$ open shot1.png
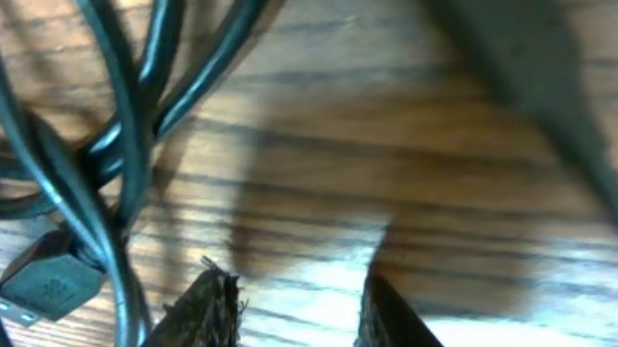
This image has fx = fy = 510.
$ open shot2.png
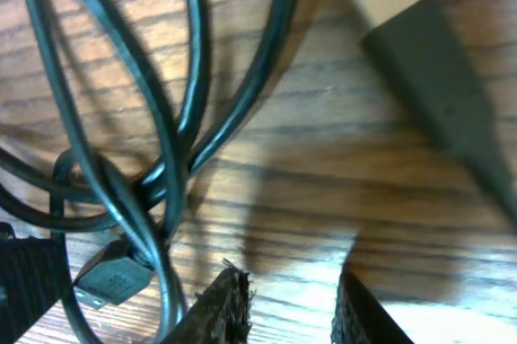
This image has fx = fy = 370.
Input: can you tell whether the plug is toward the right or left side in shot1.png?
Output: left
